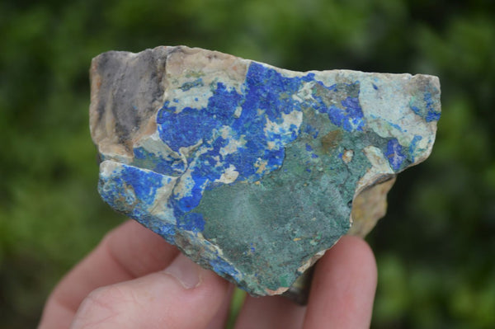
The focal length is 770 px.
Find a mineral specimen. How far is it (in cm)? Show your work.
Location: (253, 155)
Edges: (95, 143), (421, 160)
Size in the image = √((421 − 95)² + (160 − 143)²) = 326 px
Physical size ≈ 7.6 cm
Depth = focal length × physical size ÷ size in the image = 770 × 7.6 ÷ 326 = 18.0 cm
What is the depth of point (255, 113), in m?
0.179
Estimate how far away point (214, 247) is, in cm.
18.0
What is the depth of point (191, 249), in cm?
18.1
